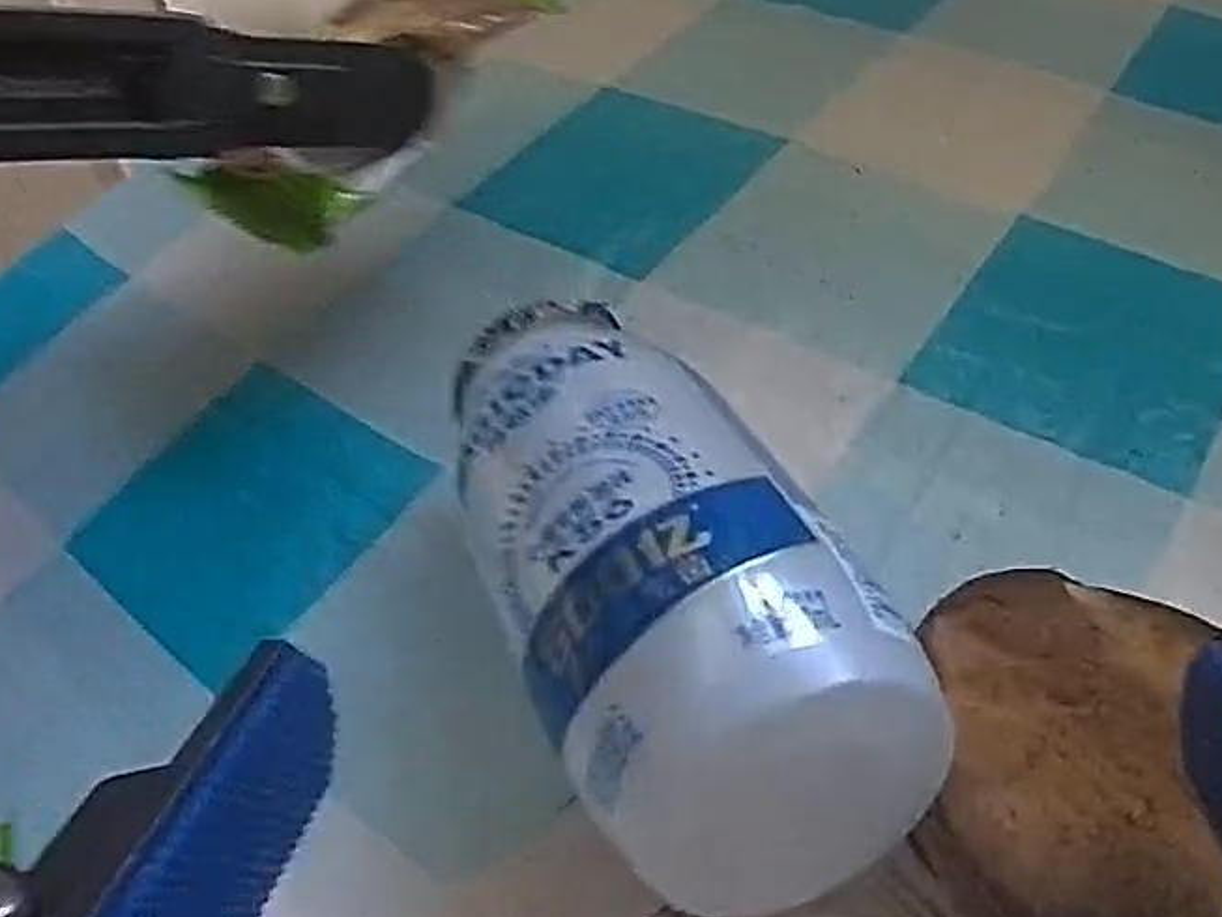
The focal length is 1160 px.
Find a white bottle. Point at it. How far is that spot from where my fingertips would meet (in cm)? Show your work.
Where the fingertips would meet: pixel (777, 658), depth ≈ 12.9 cm
White bottle: pixel (743, 708), depth ≈ 10.4 cm
Ahead = object depth - fingertip depth = 10.4 - 12.9 = -2.5 cm
Right of the fingertips ≈ -0.3 cm
Down from the fingertips ≈ -0.2 cm
Distance = √(ahead² + right² + down²) = √((-2.5)² + (-0.3)² + (-0.2)²) = 2.5 cm
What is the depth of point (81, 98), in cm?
12.3
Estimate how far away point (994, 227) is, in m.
0.234
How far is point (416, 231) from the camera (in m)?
0.245
